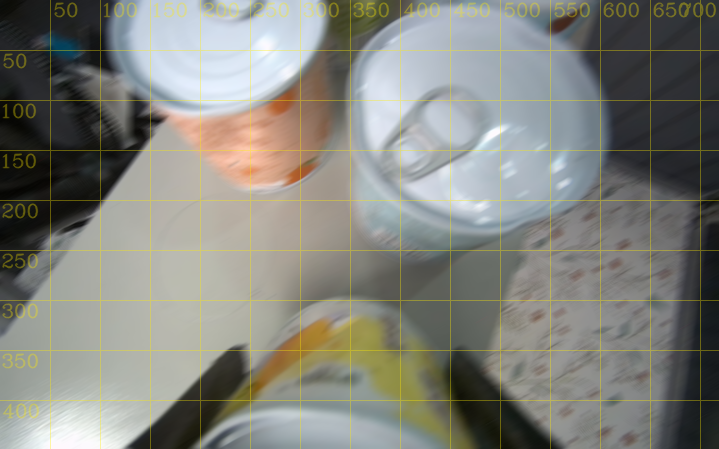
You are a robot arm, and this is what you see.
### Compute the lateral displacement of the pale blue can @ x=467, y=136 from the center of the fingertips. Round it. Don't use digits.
Right by four centimetres

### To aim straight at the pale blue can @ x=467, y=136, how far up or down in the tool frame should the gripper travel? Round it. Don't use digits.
Up by seven centimetres

